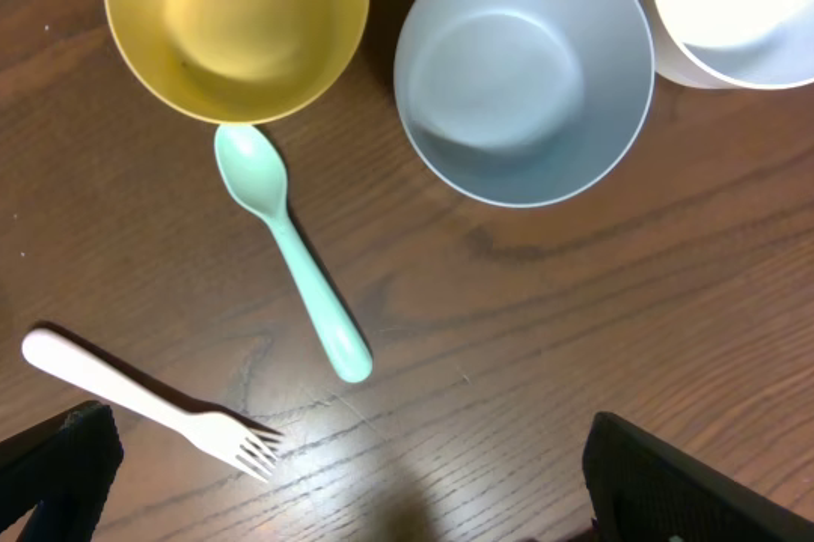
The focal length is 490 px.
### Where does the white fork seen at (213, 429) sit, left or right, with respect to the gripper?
Left, as far as I can tell.

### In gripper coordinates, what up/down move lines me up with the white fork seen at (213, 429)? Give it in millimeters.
It's 133 mm down in the gripper's frame.

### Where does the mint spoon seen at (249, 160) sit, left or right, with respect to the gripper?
Left, as far as I can tell.

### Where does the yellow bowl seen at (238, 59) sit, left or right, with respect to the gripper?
Left, as far as I can tell.

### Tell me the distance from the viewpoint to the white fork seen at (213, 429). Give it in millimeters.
About 285 mm.

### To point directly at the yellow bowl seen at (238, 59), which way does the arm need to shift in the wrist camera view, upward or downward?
Up, in the camera frame.

